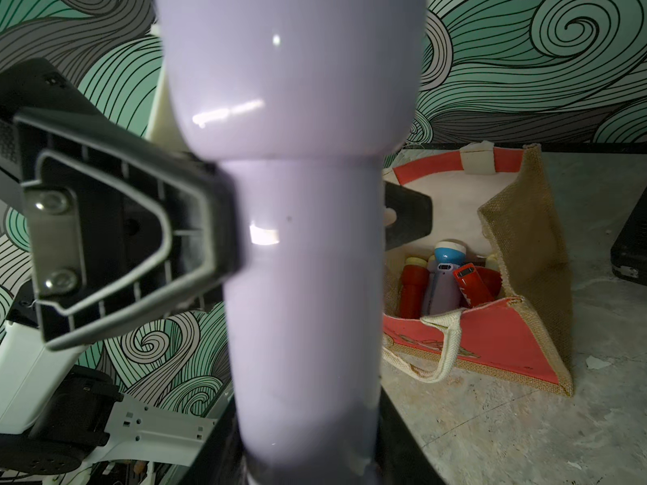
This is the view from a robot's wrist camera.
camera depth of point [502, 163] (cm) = 32
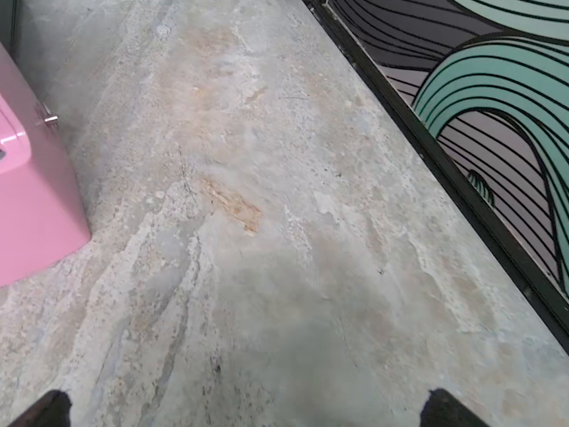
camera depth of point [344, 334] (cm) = 21
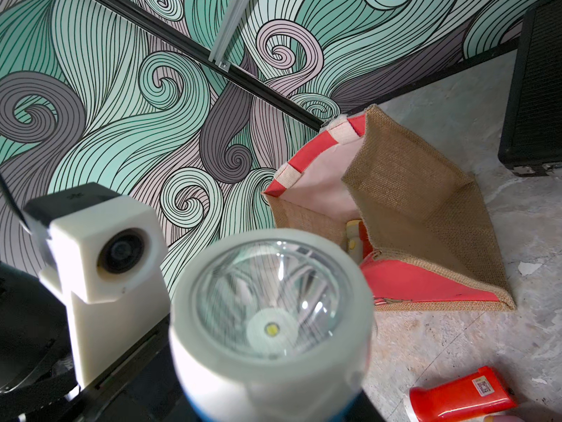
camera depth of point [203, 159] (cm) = 68
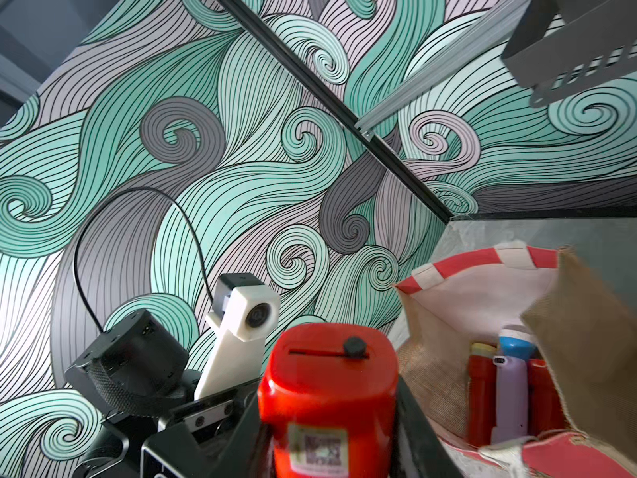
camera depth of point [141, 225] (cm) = 58
